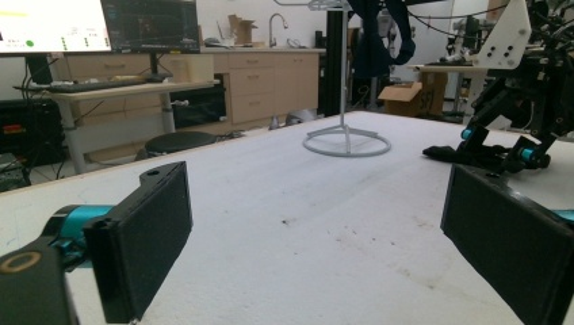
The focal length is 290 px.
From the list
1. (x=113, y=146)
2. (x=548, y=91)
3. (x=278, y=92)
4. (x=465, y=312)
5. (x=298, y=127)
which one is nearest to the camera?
(x=465, y=312)

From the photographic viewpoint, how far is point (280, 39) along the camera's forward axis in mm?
3473

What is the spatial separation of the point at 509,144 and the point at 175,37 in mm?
1895

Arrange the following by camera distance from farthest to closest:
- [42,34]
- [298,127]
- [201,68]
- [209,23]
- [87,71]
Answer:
[209,23], [87,71], [201,68], [42,34], [298,127]

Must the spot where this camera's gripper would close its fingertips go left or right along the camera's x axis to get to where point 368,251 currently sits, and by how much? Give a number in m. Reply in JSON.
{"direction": "right", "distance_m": 0.050}

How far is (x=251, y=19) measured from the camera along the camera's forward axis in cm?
321.0

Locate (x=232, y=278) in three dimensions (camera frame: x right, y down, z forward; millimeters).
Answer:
(-36, 76, 192)

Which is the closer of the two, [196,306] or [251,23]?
[196,306]

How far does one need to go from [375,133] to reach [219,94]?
2651 millimetres

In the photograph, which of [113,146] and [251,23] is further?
[251,23]

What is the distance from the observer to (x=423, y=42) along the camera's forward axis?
144.34 inches

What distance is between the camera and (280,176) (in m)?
0.352

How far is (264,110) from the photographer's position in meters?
3.246

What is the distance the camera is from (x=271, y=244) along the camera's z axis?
22.6 cm

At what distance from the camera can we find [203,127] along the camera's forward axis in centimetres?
290.6

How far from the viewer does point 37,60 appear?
139.0 centimetres

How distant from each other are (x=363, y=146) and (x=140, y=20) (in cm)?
175.1

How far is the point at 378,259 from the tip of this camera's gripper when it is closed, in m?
0.124

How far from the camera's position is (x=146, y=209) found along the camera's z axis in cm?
6.8

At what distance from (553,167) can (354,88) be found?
3.334 m

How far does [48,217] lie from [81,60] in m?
2.324

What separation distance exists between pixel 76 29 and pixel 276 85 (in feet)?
6.738

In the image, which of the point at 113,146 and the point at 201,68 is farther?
the point at 113,146

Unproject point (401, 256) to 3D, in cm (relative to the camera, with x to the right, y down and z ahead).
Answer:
(8.2, 6.7, 20.9)

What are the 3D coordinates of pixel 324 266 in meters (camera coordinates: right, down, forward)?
(0.025, 0.071, 0.202)

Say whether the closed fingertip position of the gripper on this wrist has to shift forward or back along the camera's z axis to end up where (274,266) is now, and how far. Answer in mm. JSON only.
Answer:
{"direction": "forward", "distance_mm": 89}

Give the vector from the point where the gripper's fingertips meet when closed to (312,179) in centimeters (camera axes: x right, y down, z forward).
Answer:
(1.9, 1.2, 22.9)
